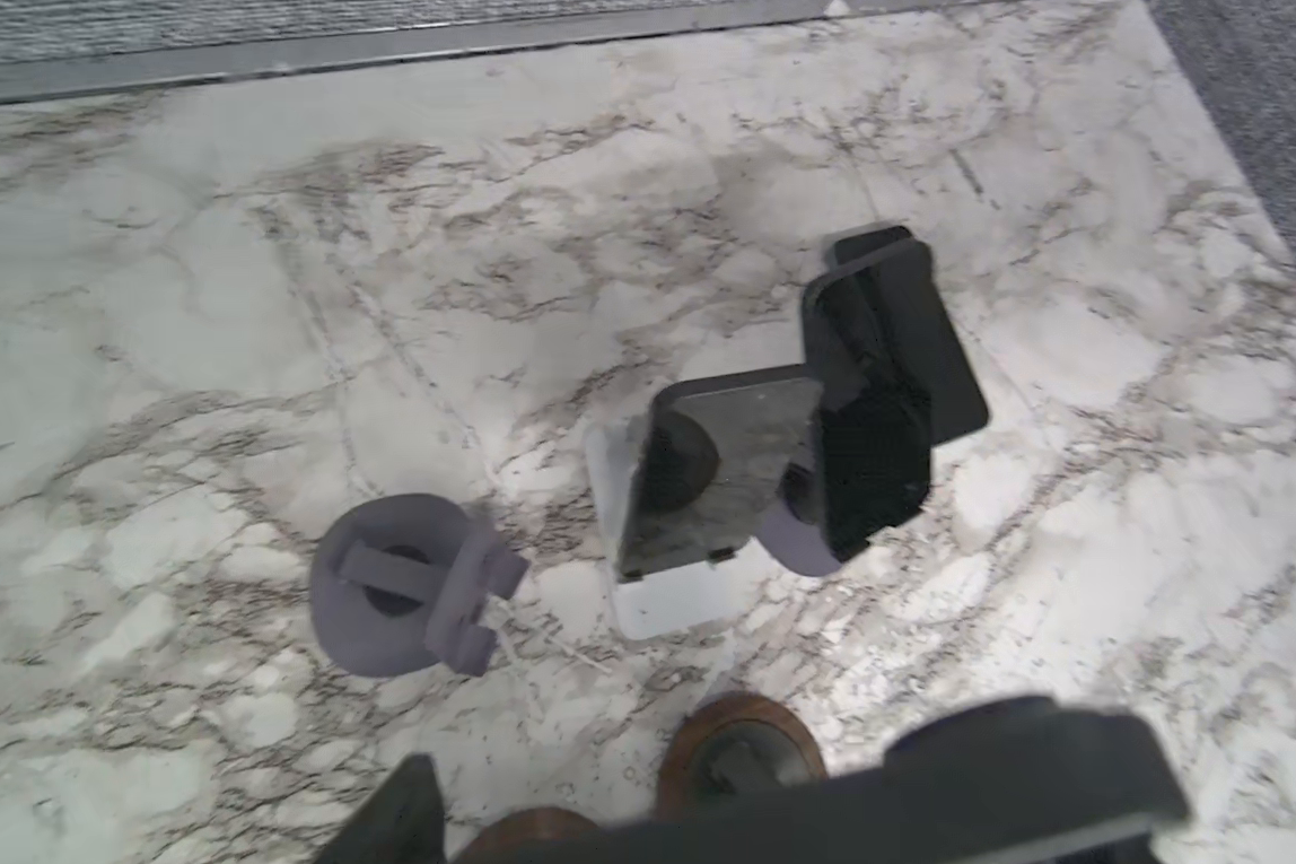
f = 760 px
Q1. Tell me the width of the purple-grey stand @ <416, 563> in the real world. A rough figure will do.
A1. 10 centimetres

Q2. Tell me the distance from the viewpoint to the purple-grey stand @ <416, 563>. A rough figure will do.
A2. 36 centimetres

